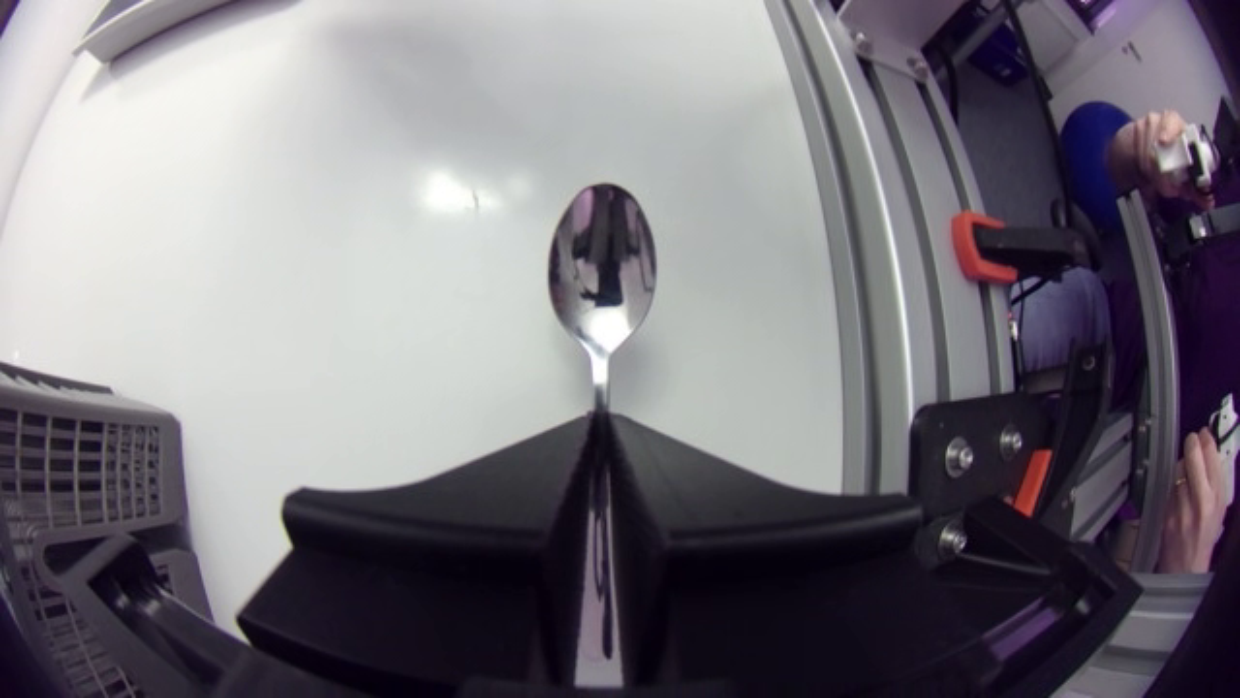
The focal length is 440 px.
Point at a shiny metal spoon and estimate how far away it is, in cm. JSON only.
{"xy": [605, 243], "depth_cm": 11.3}
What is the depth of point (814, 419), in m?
0.154
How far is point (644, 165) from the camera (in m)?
0.169
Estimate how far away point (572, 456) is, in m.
0.072
